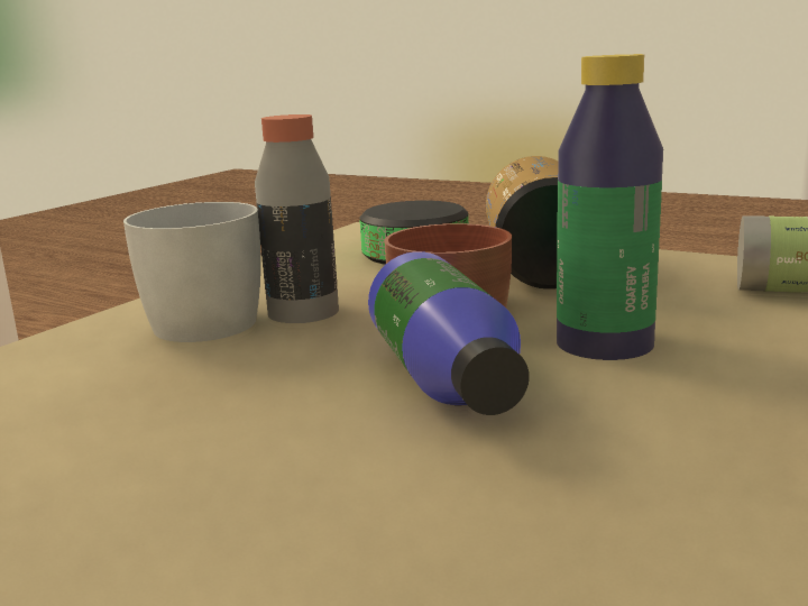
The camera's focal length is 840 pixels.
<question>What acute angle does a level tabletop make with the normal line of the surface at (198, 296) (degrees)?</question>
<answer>7</answer>
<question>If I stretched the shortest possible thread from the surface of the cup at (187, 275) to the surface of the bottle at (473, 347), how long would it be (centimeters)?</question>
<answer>8.3</answer>
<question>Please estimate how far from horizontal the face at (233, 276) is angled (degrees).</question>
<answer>85</answer>
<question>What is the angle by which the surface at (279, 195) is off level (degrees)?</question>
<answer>90</answer>
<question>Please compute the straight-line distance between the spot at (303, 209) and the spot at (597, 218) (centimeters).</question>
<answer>17.4</answer>
